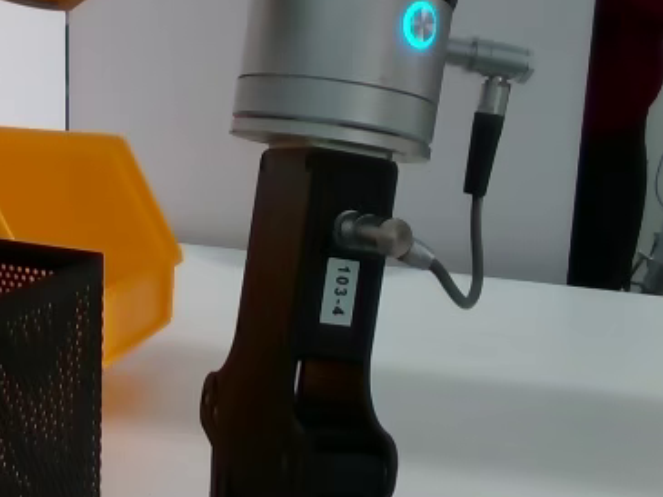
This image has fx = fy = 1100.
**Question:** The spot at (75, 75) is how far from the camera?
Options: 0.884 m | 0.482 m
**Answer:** 0.884 m

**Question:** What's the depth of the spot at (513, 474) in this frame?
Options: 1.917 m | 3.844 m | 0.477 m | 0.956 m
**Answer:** 0.477 m

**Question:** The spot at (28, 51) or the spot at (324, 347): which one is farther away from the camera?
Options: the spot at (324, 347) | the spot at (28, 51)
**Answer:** the spot at (28, 51)

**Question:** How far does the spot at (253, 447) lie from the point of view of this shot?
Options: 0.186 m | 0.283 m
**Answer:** 0.283 m

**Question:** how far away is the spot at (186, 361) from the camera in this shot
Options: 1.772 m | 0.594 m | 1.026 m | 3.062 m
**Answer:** 0.594 m

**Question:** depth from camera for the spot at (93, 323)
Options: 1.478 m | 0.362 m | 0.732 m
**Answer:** 0.362 m

